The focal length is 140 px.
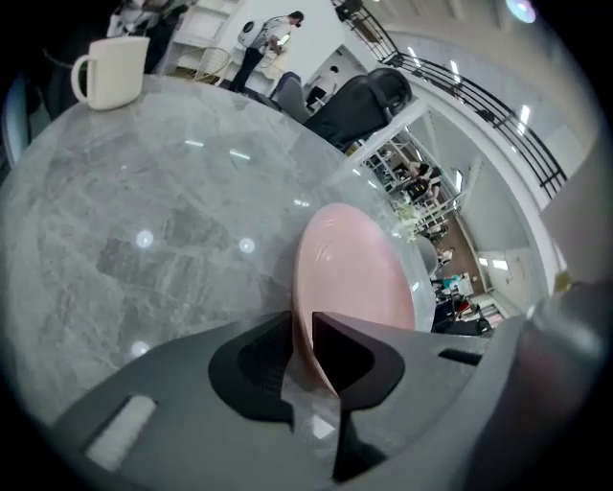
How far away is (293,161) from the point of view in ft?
0.770

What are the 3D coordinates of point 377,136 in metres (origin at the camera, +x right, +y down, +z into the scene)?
(1.602, -2.295, 2.534)

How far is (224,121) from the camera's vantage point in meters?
0.172

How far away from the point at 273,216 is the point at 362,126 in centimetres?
87.5

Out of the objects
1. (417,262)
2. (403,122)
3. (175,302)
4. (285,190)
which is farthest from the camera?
(403,122)

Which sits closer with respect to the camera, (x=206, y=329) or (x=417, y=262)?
(x=206, y=329)

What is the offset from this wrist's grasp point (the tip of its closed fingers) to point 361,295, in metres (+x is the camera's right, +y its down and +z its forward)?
(0.069, 0.019, 0.069)

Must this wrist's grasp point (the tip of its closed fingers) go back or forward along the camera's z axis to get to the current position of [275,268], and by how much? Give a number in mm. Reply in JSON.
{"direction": "forward", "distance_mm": 22}

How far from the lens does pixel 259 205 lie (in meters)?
0.150

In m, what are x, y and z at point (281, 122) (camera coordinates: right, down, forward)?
(-0.056, -0.290, 0.288)

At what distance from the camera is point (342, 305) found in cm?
15.5

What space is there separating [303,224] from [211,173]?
12.0 cm

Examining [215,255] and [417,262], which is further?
[417,262]

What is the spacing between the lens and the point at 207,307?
0.084 m

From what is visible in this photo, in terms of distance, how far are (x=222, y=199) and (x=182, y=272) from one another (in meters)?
0.076

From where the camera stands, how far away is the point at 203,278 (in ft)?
0.295

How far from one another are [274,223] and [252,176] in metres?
0.067

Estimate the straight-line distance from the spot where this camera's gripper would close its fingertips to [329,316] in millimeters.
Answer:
23

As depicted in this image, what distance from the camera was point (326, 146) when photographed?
39.9cm

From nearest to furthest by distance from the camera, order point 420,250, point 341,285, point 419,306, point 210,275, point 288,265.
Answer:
point 210,275 → point 288,265 → point 341,285 → point 419,306 → point 420,250

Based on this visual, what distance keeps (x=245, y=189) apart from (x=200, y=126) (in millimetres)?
127

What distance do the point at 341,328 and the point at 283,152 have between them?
0.870ft

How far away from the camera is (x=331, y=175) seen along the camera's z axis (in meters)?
0.312

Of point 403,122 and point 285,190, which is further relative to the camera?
point 403,122

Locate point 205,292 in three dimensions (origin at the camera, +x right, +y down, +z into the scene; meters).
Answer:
(-0.070, 0.036, 0.087)

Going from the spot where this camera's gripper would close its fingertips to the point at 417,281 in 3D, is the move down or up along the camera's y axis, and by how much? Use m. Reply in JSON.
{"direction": "down", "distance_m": 0.083}

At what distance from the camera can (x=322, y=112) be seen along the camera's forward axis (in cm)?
50.6
